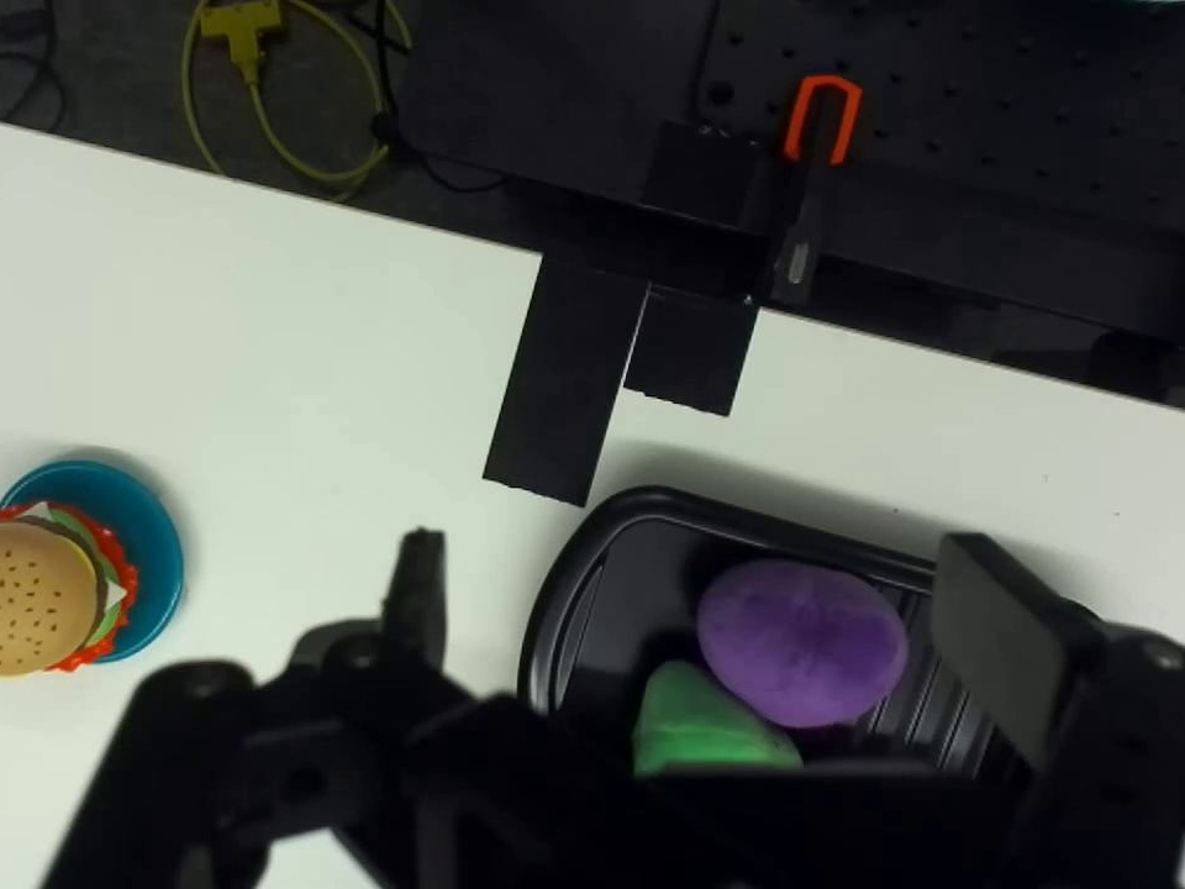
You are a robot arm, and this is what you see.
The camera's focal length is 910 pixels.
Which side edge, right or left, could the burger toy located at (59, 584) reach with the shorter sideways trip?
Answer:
left
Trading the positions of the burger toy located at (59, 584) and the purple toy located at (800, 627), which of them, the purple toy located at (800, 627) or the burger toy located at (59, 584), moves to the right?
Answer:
the burger toy
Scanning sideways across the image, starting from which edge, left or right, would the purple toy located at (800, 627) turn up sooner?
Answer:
right
